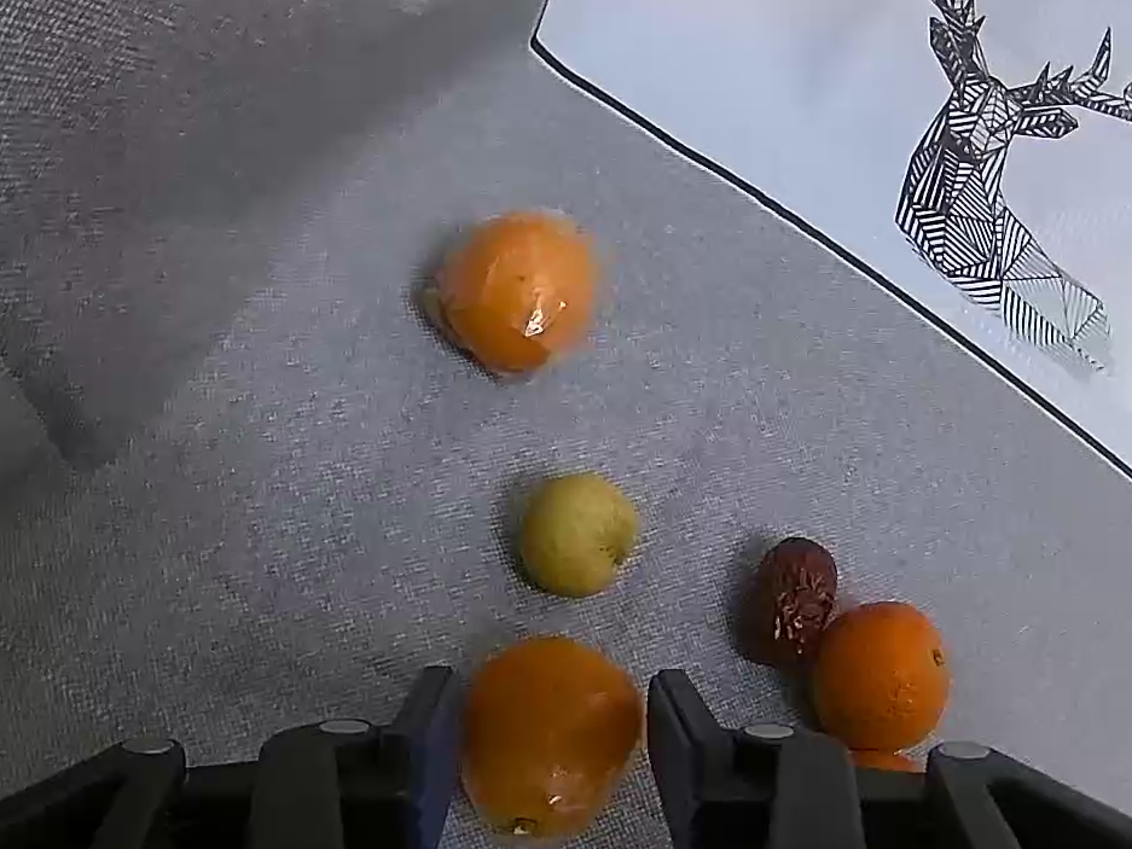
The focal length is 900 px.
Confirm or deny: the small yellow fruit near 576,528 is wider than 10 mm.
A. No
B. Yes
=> B
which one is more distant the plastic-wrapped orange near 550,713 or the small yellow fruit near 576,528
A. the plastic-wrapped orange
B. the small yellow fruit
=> B
